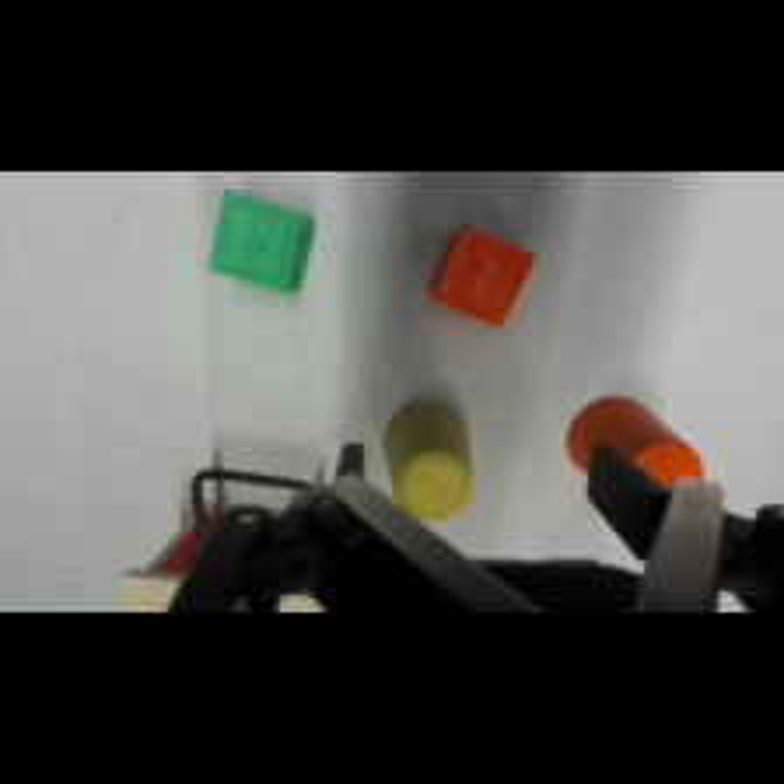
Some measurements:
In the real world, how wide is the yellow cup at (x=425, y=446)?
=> ~5.6 centimetres
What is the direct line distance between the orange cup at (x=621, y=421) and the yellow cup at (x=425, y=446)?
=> ~16.2 centimetres
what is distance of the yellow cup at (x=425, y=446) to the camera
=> ~30.7 centimetres
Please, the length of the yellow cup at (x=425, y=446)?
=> ~9.1 centimetres
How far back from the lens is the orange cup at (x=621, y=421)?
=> ~33.6 centimetres
